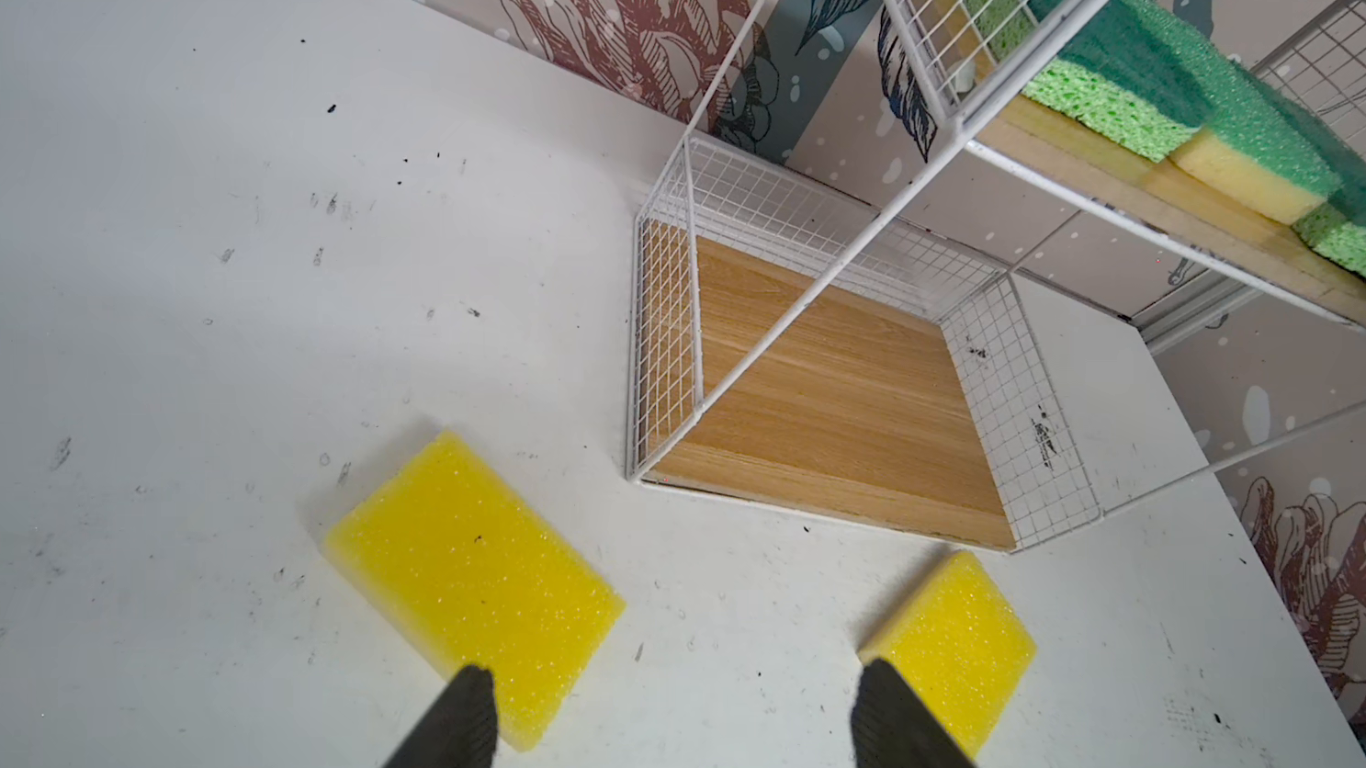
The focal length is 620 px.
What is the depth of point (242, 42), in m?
0.389
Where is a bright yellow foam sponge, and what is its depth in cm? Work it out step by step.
Position in the image: (451, 556)
Endpoints: (384, 485), (574, 681)
Size in the image = √((574 - 384)² + (681 - 485)²) = 273 px
Real size ≈ 11.3 cm
Distance = focal length · real size / size in the image = 620 · 11.3 / 273 = 25.7 cm
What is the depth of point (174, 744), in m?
0.214
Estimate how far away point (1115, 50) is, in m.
0.197
